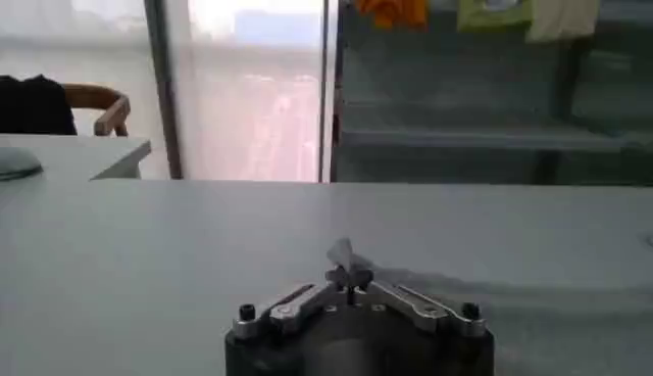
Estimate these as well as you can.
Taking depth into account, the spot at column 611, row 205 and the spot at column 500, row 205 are 15 centimeters apart.
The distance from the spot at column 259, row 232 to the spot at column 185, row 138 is 141 centimeters.
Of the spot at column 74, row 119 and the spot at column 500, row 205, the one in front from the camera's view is the spot at column 500, row 205.
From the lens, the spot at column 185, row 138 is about 160 centimeters away.
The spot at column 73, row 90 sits 136 centimeters from the camera.
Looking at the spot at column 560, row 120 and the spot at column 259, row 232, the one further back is the spot at column 560, row 120.
